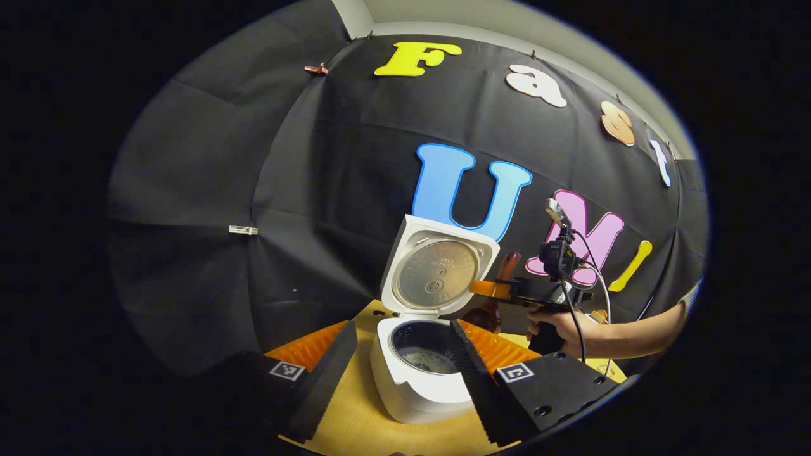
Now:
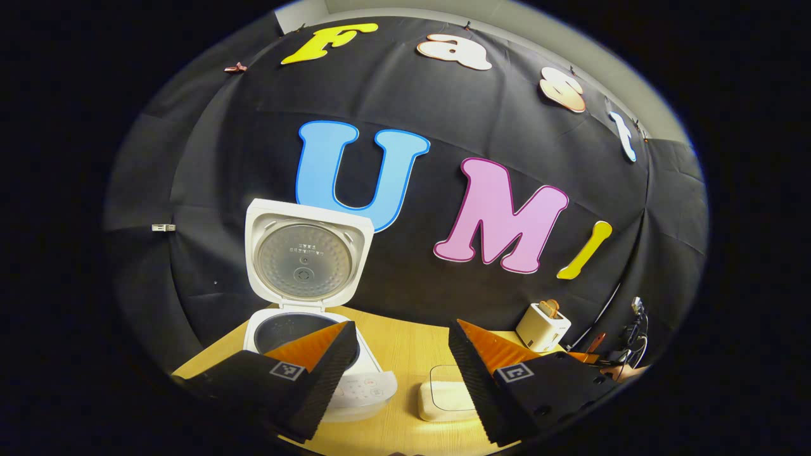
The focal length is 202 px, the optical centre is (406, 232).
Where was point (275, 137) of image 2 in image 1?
[386, 152]
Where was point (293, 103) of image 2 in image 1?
[405, 121]
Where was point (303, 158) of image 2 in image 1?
[422, 178]
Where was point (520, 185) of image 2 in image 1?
[592, 212]
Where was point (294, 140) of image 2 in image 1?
[412, 159]
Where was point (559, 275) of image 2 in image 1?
[610, 287]
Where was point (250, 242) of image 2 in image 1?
[398, 255]
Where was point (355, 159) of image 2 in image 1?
[470, 184]
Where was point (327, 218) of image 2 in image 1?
[468, 236]
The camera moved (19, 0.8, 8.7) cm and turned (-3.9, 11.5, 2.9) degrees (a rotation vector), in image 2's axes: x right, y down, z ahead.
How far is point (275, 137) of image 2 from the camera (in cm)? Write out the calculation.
Match in image 1: (386, 152)
Lens distortion: too large to triangulate
Depth by eye: about 41.5 cm
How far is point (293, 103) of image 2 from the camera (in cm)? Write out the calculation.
Match in image 1: (405, 121)
Lens distortion: too large to triangulate
Depth by eye: about 38.8 cm
